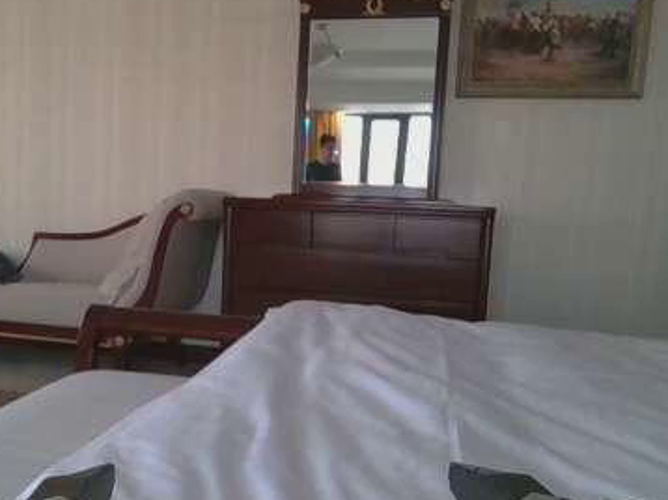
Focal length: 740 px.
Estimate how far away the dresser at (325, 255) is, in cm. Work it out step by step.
True size ≈ 112.3 cm
Edge pixels: (225, 253), (490, 259)
Size in pixels = √((490 - 225)² + (259 - 253)²) = 265 px
Depth = focal length · true size / size in pixels = 740 · 112.3 / 265 = 313.6 cm
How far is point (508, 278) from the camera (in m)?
3.446
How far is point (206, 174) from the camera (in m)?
3.724
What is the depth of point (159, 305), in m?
3.187
